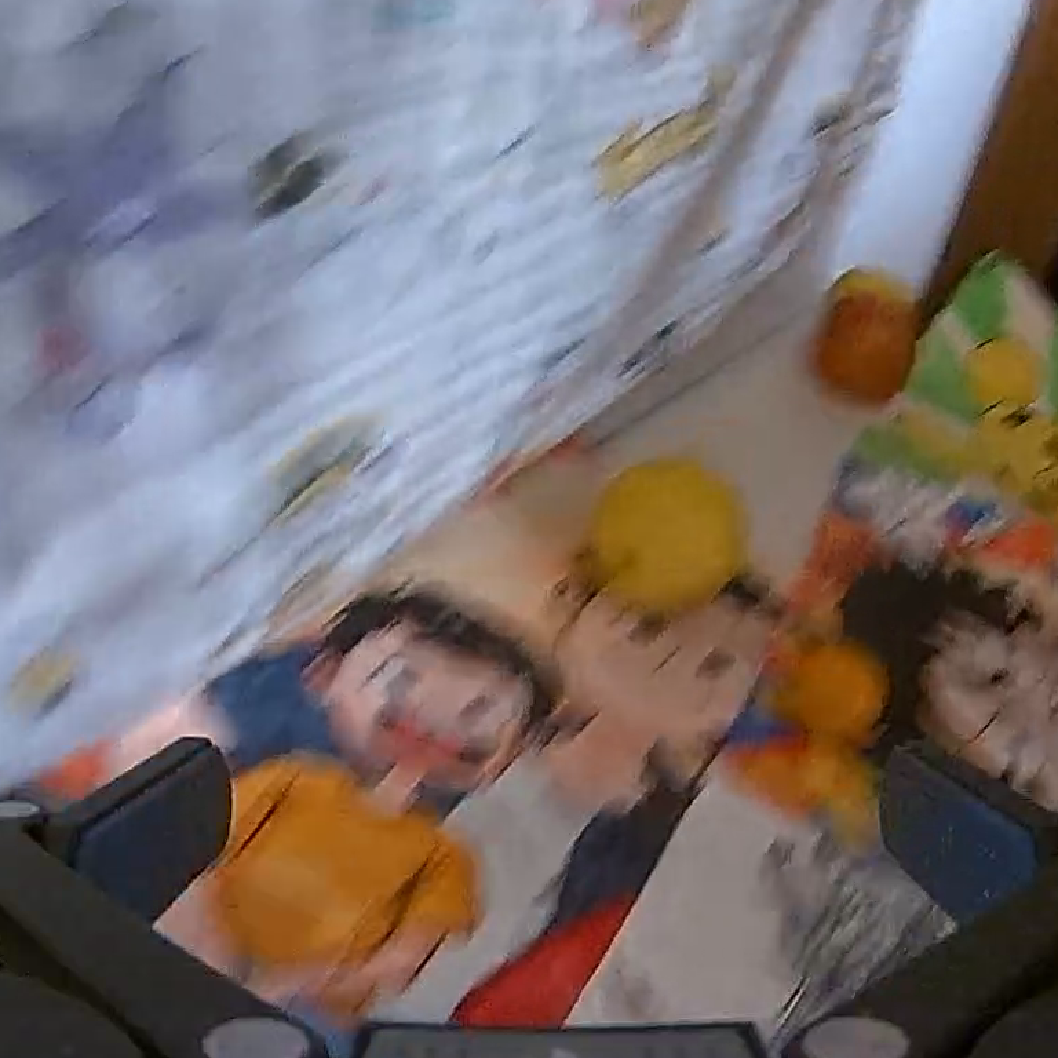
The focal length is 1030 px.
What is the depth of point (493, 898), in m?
0.253
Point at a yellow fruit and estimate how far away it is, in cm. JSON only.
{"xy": [666, 542], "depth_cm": 35.2}
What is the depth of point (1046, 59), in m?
0.568
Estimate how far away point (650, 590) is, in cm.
35.7
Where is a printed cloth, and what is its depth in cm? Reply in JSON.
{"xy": [99, 69], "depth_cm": 13.1}
